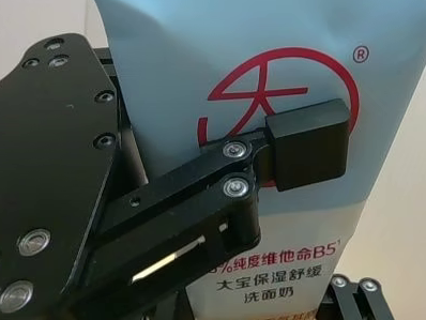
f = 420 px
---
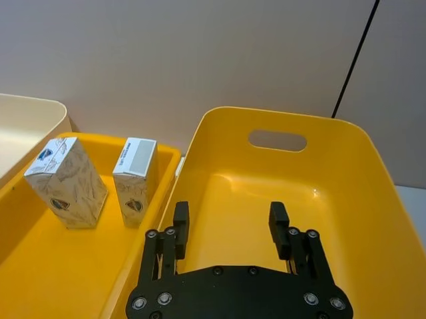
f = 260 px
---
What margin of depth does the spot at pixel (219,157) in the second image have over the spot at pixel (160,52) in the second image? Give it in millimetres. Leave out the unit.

51

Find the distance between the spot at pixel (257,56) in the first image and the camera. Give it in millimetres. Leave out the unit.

87

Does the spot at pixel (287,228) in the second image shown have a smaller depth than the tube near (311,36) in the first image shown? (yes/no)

No.

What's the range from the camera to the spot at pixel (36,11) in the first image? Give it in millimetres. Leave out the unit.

666

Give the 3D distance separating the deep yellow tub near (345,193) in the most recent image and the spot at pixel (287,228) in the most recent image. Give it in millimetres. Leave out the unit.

229

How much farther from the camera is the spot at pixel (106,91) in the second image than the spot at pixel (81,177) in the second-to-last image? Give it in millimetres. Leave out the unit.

306

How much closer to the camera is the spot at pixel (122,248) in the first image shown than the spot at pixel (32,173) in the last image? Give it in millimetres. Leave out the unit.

174

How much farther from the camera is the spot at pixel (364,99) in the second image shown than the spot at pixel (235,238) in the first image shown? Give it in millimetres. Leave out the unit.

245

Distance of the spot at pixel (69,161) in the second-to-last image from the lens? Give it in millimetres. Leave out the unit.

90

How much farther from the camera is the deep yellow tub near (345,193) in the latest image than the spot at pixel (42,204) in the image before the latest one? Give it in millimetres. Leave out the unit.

258

